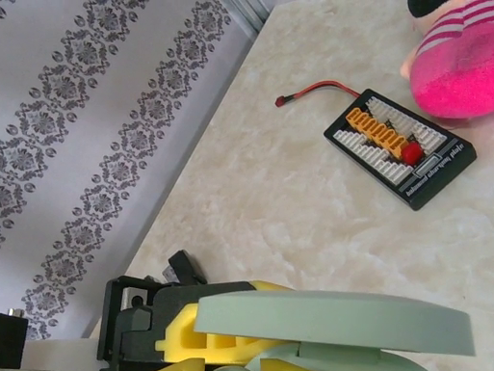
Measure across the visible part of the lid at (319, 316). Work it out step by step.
Actual size ≈ 5.5 cm
Edges: (198, 305), (471, 330)
Size in pixels = sqrt((471 - 198)^2 + (330 - 305)^2) = 274 px
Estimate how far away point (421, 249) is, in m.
0.32
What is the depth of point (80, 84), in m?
0.55
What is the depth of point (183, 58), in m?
0.64
